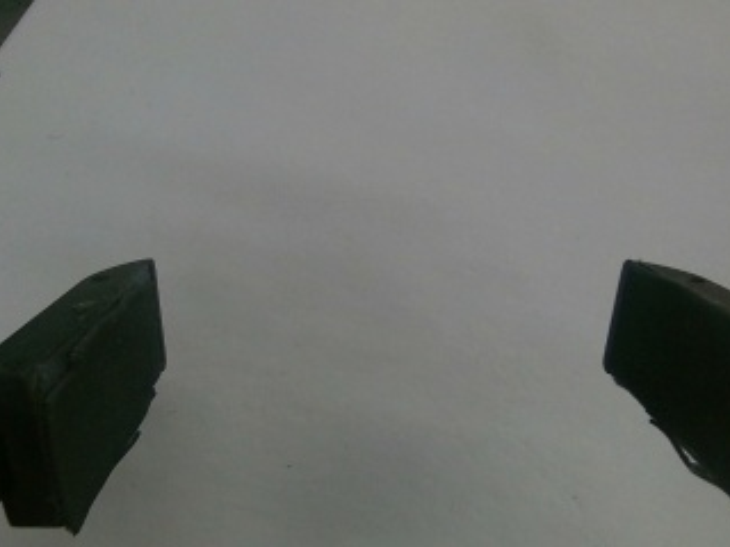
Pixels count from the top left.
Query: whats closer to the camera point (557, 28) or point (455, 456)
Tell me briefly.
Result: Going with point (455, 456).
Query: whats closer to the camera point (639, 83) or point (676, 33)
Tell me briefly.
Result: Going with point (639, 83).
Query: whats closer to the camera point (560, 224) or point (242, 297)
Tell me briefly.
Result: Going with point (242, 297).
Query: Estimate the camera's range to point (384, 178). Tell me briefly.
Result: About 20.9 centimeters from the camera.
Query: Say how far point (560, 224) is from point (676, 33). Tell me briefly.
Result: About 25.5 centimeters, straight-line.
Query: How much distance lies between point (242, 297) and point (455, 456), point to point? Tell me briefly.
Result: Around 8.4 centimeters, point to point.
